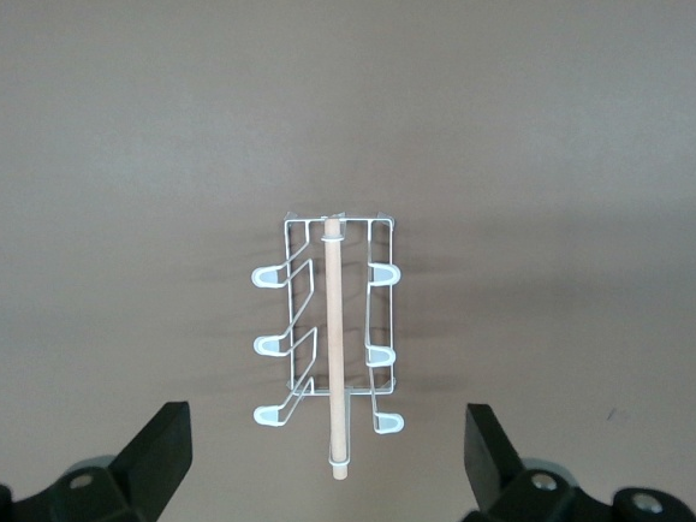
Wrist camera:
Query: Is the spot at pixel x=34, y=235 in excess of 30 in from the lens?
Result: no
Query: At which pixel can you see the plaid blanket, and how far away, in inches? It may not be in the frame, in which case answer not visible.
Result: not visible
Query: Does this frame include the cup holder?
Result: yes
